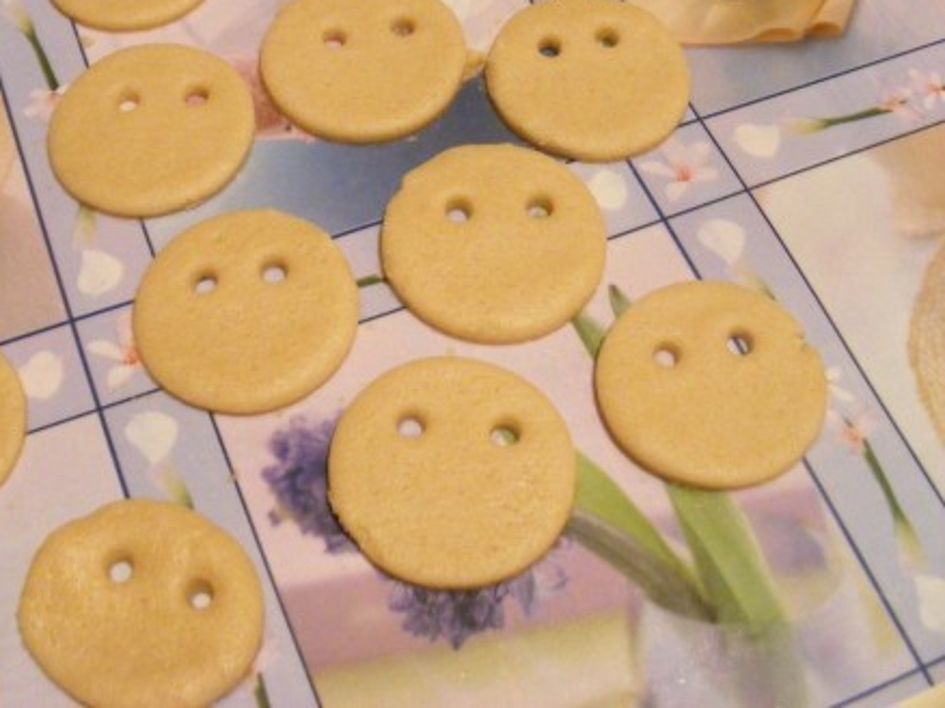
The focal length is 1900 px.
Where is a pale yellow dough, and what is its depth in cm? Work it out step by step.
Position in the image: (452, 473)
Edge pixels: (329, 456), (574, 491)
Apparent size = sqrt((574 - 329)**2 + (491 - 456)**2) = 247 px
True size ~ 6.0 cm
Depth = focal length * true size / apparent size = 1900 * 6.0 / 247 = 46.2 cm
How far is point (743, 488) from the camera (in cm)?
46.4
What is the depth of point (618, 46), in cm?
52.8
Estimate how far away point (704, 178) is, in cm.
51.0
